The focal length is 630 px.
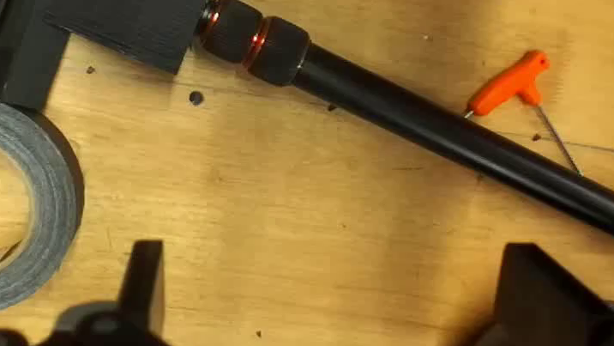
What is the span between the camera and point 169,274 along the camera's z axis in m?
0.41

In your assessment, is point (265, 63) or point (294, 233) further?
point (294, 233)

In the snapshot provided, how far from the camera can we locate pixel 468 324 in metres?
0.47

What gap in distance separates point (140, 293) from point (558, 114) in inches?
15.71

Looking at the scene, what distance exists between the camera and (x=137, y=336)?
109 millimetres

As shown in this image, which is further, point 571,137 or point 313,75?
point 571,137

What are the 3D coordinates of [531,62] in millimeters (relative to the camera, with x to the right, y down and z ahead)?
(144, -72, 437)

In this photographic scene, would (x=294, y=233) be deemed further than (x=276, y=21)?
Yes

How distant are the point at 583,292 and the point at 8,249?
0.34 m

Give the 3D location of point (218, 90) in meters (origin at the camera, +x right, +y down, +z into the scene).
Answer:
(-0.057, -0.053, 0.403)

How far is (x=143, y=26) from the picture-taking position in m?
0.34

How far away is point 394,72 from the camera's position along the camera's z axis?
429 mm

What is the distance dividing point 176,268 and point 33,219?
106 millimetres

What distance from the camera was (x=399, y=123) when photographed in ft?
1.28

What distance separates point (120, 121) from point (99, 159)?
0.091 feet

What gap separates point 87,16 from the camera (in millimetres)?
336

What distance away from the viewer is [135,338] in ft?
0.35

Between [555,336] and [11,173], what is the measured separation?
0.34 meters

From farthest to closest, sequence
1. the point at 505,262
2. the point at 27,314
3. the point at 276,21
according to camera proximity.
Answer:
the point at 27,314 > the point at 276,21 > the point at 505,262

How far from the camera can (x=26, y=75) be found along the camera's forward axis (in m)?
0.34

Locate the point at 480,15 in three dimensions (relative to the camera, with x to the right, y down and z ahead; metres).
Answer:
(0.113, -0.104, 0.438)

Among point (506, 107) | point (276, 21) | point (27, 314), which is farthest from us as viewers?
point (506, 107)

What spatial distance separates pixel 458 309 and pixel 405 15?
209 mm
